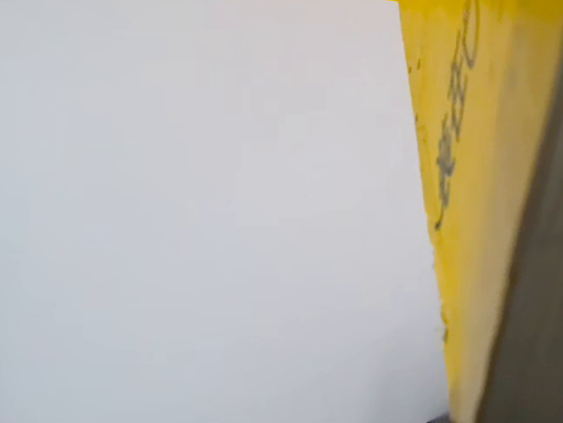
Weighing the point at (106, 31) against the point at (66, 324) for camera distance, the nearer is the point at (106, 31).
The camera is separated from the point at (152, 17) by 36.6 centimeters.
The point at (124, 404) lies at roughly 54.6 centimeters from the camera.
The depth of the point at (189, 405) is 55.4 centimeters.
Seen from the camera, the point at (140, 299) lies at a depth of 48.5 centimeters.
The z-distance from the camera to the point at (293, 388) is 55.7 centimeters.
